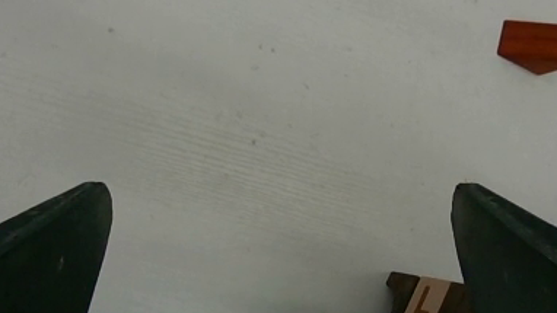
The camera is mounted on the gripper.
Sorting the reddish-brown block @ [541, 48] and the light tan block @ [429, 296] by pixel x in descending order, which comes first, the light tan block @ [429, 296] or the reddish-brown block @ [541, 48]?
(A) the light tan block
(B) the reddish-brown block
B
Would the NumPy slice img[:, img.shape[1] // 2:] include the light tan block @ [429, 296]?
(A) yes
(B) no
A
Does dragging the reddish-brown block @ [541, 48] rightward take it away from the middle of the image?
(A) yes
(B) no
A
